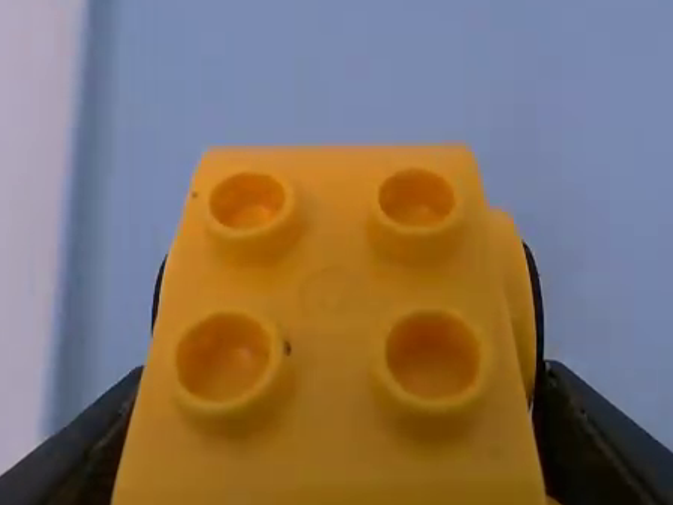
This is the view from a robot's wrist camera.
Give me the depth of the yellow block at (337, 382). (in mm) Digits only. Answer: 65
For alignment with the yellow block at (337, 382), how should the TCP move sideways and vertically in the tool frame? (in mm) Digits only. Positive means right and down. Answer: -2, -25
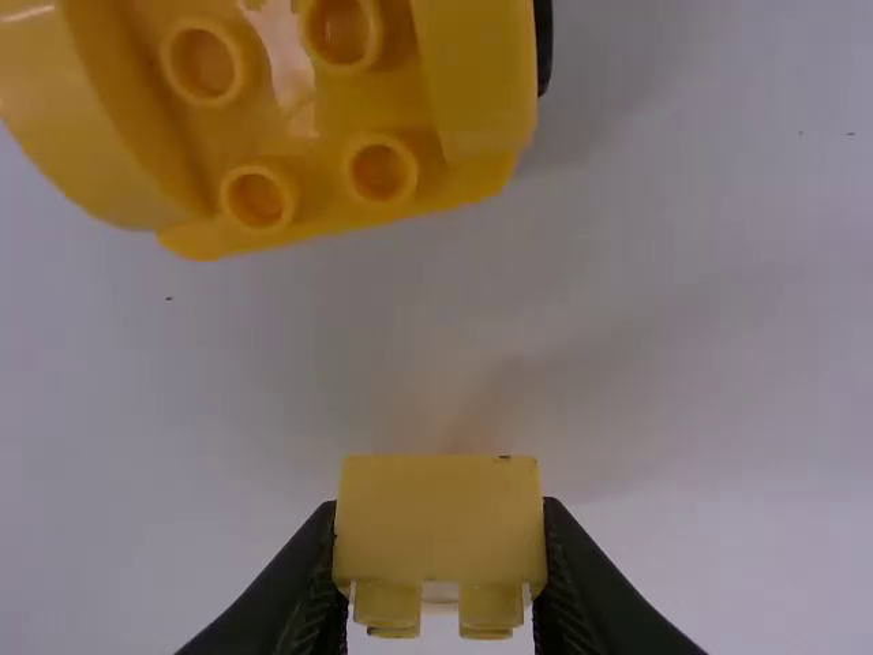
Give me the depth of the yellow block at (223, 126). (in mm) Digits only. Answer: 62
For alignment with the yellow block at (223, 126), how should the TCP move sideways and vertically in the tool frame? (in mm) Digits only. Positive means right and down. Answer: -26, -67
